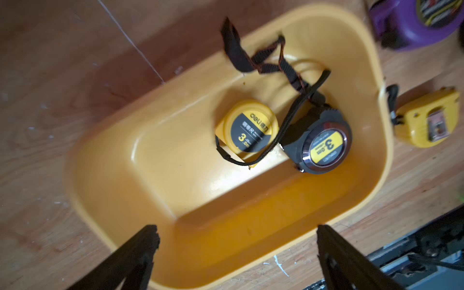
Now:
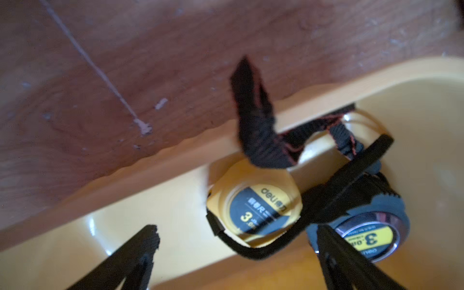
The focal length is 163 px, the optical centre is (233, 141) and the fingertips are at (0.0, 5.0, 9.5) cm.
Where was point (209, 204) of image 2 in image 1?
[216, 130]
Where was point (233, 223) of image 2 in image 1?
[233, 143]
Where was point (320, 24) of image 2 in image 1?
[276, 8]
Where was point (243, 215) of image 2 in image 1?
[240, 136]
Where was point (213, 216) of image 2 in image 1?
[221, 146]
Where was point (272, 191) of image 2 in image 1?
[257, 115]
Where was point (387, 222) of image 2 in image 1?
[335, 128]
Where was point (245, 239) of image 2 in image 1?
[243, 157]
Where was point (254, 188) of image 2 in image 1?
[245, 113]
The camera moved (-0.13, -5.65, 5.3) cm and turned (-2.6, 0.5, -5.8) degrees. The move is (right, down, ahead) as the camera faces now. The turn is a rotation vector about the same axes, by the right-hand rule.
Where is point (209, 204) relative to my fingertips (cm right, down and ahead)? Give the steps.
Same point in image 1: (216, 130)
Lens distortion: small
With the camera's turn undone = (216, 130) rotated by (2.6, -0.5, 5.8) degrees = (216, 121)
Shift in y = 121 - 204 = -83 px
Pixels from centre = 121 - 141 = -20 px
Depth = (focal length · move down - pixels from centre · move ahead) / shift = (163 · (-5.65) - (-20) · 5.3) / (-83) = (-920.95 - (-106)) / (-83) = -814.95 / (-83) = 9.8 cm
Right of the camera ≈ -1.4 cm
Down from the camera ≈ 3.5 cm
Offset = (right, down, depth) - fingertips = (-1.4, 3.5, 9.8) - (0.0, 5.0, 9.5) = (-1.4, -1.5, 0.3) cm
Between the fingers? maybe
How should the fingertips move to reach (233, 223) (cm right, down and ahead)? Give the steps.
Same point in image 1: (233, 143)
Lens distortion: small
With the camera's turn undone = (233, 143) rotated by (2.6, -0.5, 5.8) degrees = (232, 136)
Shift in y = 136 - 223 = -87 px
Pixels from centre = 136 - 141 = -5 px
Depth = (focal length · move down - pixels from centre · move ahead) / shift = (163 · (-5.65) - (-5) · 5.3) / (-87) = (-920.95 - (-26.5)) / (-87) = -894.45 / (-87) = 10.3 cm
Right of the camera ≈ 0.0 cm
Down from the camera ≈ 4.9 cm
Offset = (right, down, depth) - fingertips = (0.0, 4.9, 10.3) - (0.0, 5.0, 9.5) = (0.0, -0.1, 0.8) cm
Between the fingers? maybe
